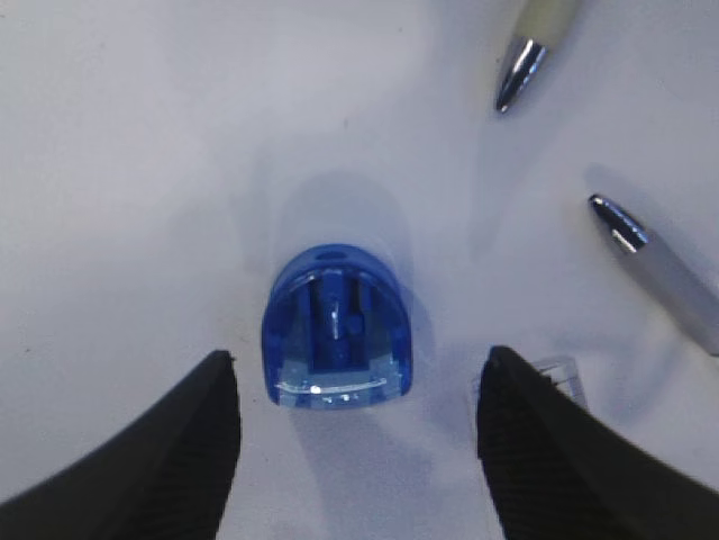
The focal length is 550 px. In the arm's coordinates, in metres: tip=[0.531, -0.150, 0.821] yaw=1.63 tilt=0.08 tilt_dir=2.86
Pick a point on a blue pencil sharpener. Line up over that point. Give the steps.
Blue pencil sharpener: at (335, 323)
Spot straight below the gripper: (354, 338)
Error right in the picture ≈ -0.005 m
Error up in the picture ≈ 0.004 m
Picture right, in the arm's axes = (cos(yaw), sin(yaw)) = (cos(1.63), sin(1.63)) = (-0.059, 0.998)
Picture up, in the arm's axes = (-sin(yaw), cos(yaw)) = (-0.998, -0.059)
Move = error right * picture right + error up * picture up = -0.005 * (-0.059, 0.998) + 0.004 * (-0.998, -0.059) = (-0.004, -0.005) m
New position = tip + move = (0.531, -0.150) + (-0.004, -0.005) = (0.527, -0.155) m
Length of the move = sqrt((-0.004)^2 + (-0.005)^2) = 0.006 m
Already lined up (within 0.02 m)? 0.006 < 0.02, so yes
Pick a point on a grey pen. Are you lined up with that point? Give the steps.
Grey pen: at (690, 300)
Spot straight below the gripper: (354, 338)
Error right in the picture ≈ 0.087 m
Error up in the picture ≈ 0.006 m
Picture right, in the arm's axes = (cos(yaw), sin(yaw)) = (cos(1.63), sin(1.63)) = (-0.059, 0.998)
Picture up, in the arm's axes = (-sin(yaw), cos(yaw)) = (-0.998, -0.059)
Move = error right * picture right + error up * picture up = 0.087 * (-0.059, 0.998) + 0.006 * (-0.998, -0.059) = (-0.011, 0.086) m
New position = tip + move = (0.531, -0.150) + (-0.011, 0.086) = (0.520, -0.064) m
Length of the move = sqrt((-0.011)^2 + 0.086^2) = 0.087 m
Lined up (within 0.02 m)? 0.087 >= 0.02, so no
